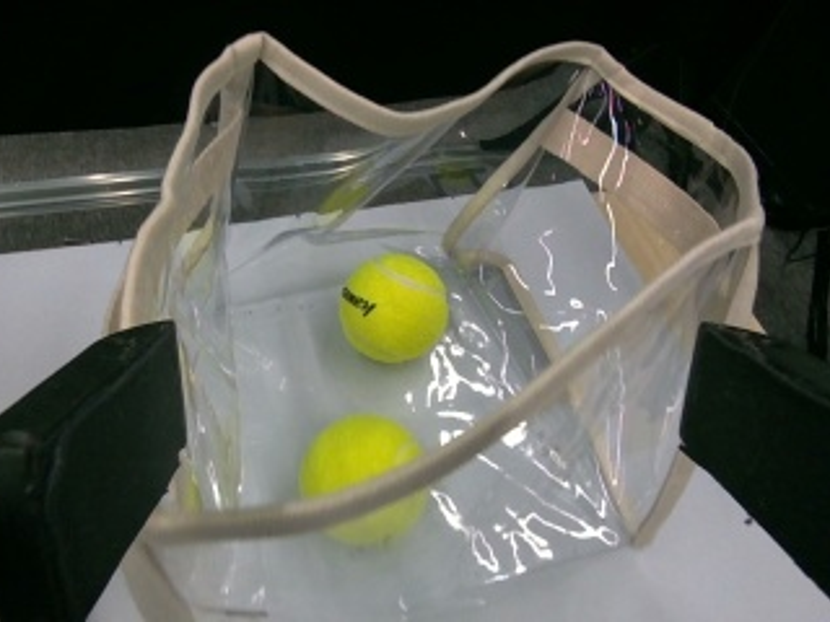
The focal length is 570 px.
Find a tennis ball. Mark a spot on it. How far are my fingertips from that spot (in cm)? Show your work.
Where the fingertips would meet: at (430, 343), depth ≈ 11.2 cm
Tennis ball: at (392, 291), depth ≈ 32.8 cm
Ahead = object depth - fingertip depth = 32.8 - 11.2 = 21.6 cm
Right of the fingertips ≈ -0.4 cm
Down from the fingertips ≈ -1.7 cm
Total distance = √(ahead² + right² + down²) = √(21.6² + (-0.4)² + (-1.7)²) = 21.7 cm
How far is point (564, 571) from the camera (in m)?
0.313
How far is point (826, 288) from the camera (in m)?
1.311
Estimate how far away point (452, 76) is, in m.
1.325
